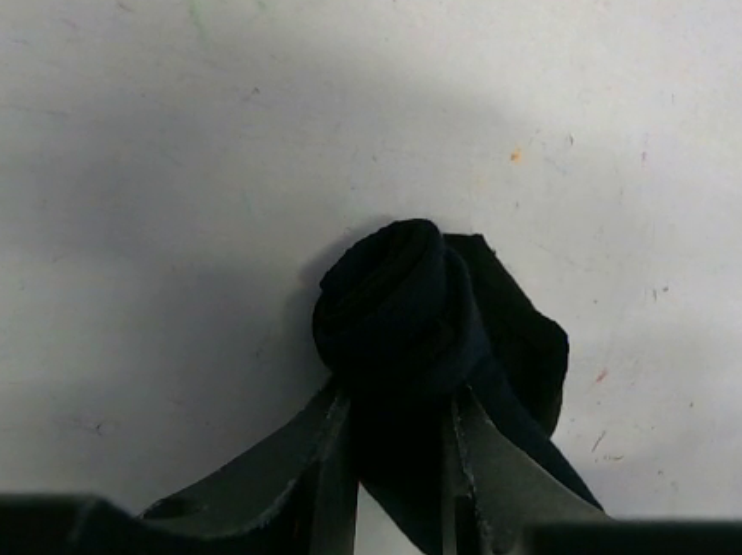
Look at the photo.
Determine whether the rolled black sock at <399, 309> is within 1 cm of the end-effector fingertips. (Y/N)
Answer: N
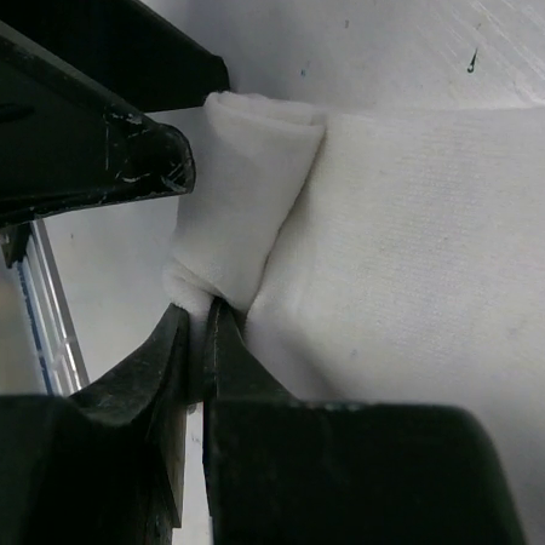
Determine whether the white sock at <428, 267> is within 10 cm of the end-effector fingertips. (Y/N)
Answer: Y
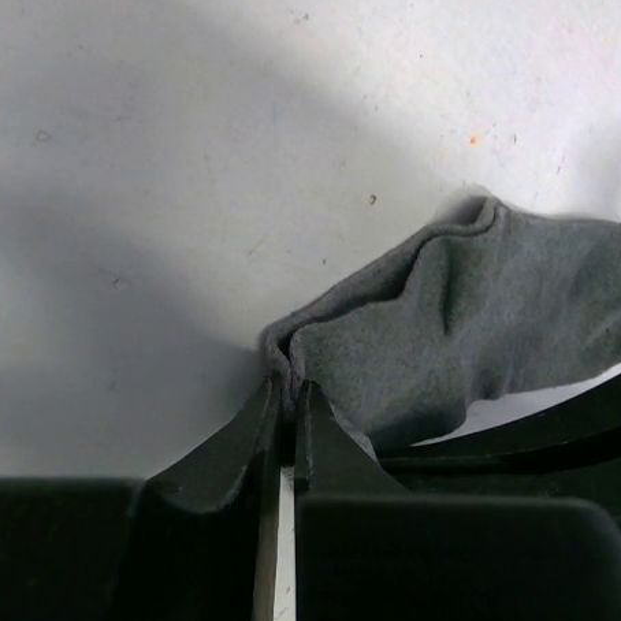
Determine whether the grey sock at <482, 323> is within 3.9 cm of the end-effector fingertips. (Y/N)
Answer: N
